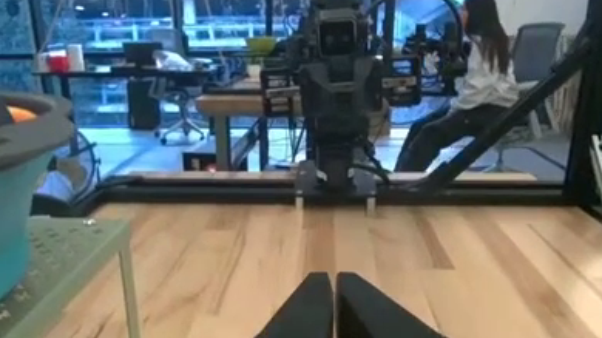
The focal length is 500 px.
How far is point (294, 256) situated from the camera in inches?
23.23

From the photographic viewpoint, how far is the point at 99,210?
762 mm

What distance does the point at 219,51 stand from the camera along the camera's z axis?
407.9cm

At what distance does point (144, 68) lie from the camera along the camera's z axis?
4.132 m

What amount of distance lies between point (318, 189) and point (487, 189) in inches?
10.32

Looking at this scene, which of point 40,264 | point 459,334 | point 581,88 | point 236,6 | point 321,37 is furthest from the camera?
point 236,6

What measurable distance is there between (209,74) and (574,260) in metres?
3.668

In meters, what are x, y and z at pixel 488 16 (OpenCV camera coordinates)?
(0.386, -0.312, 1.057)

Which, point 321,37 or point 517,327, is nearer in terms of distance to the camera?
point 517,327

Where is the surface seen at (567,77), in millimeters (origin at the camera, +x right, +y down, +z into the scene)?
(366, -124, 700)

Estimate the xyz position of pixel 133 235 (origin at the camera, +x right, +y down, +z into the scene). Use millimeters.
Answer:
(-225, 90, 663)

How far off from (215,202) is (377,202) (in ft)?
0.833

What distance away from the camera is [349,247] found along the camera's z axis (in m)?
0.614

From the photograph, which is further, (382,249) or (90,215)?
(90,215)

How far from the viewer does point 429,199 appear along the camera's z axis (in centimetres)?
76.6

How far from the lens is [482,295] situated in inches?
19.46

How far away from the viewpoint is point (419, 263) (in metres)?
0.572

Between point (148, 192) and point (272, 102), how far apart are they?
30.9cm

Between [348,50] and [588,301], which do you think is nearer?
[588,301]

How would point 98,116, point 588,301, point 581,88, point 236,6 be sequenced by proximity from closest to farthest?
1. point 588,301
2. point 581,88
3. point 236,6
4. point 98,116

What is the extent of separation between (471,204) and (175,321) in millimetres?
497

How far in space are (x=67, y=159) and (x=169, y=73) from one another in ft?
3.714

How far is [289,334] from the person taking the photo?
0.237ft
